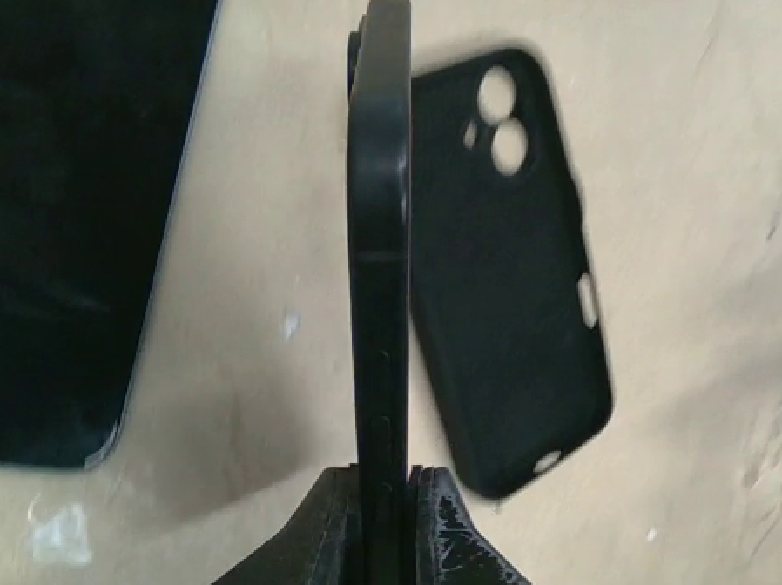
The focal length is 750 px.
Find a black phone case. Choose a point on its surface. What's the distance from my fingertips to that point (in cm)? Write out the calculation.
Where the fingertips would meet: pixel (393, 482), depth ≈ 14.8 cm
Black phone case: pixel (511, 340), depth ≈ 27.4 cm
Forward = object depth - fingertip depth = 27.4 - 14.8 = 12.6 cm
Right of the fingertips ≈ 3.6 cm
Down from the fingertips ≈ -3.1 cm
Distance = √(forward² + right² + down²) = √(12.6² + 3.6² + (-3.1)²) = 13.5 cm
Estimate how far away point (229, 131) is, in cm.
20.6
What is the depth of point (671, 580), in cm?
36.4
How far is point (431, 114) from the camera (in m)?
0.240
